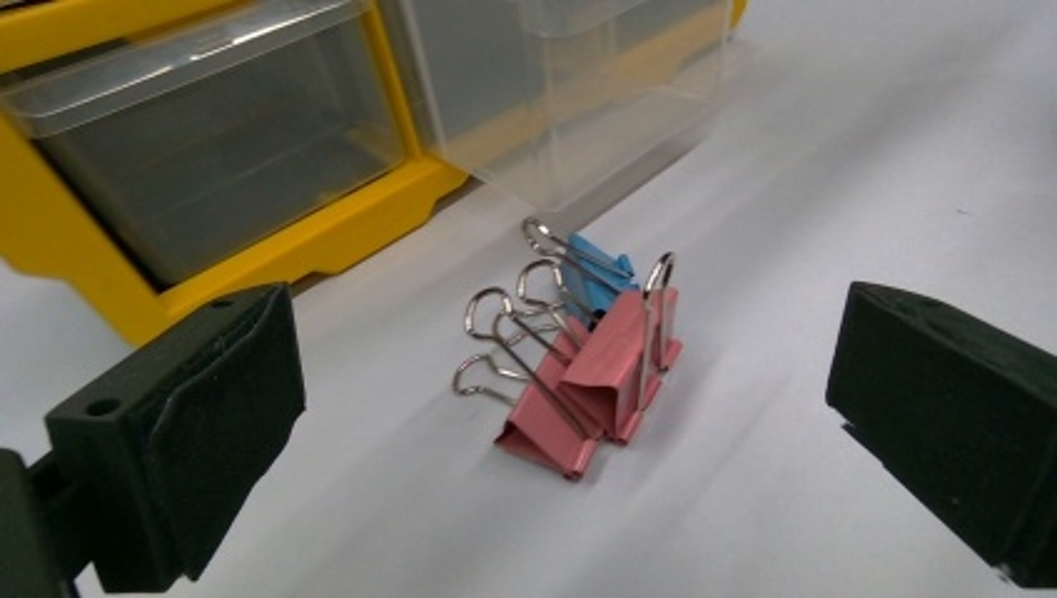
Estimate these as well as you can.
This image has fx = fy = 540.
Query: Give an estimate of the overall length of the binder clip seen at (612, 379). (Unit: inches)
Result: 1.9
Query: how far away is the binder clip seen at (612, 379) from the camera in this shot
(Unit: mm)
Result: 144
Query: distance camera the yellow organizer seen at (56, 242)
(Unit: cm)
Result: 16.7
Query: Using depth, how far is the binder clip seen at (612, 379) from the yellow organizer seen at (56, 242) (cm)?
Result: 17.5
